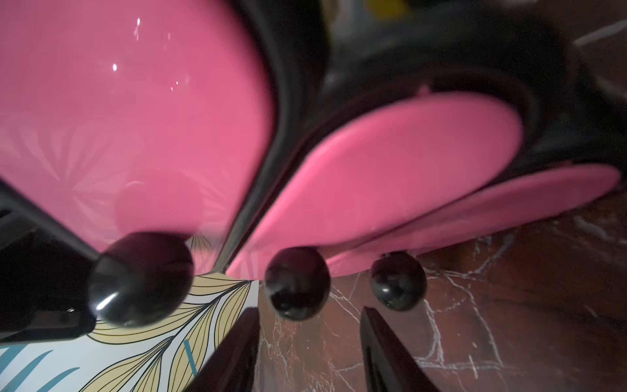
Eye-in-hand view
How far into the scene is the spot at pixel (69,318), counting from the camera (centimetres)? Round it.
15 centimetres

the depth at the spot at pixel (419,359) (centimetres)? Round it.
14 centimetres

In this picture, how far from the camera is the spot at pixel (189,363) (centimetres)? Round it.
49 centimetres

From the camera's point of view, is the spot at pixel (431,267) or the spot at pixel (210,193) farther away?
The spot at pixel (431,267)

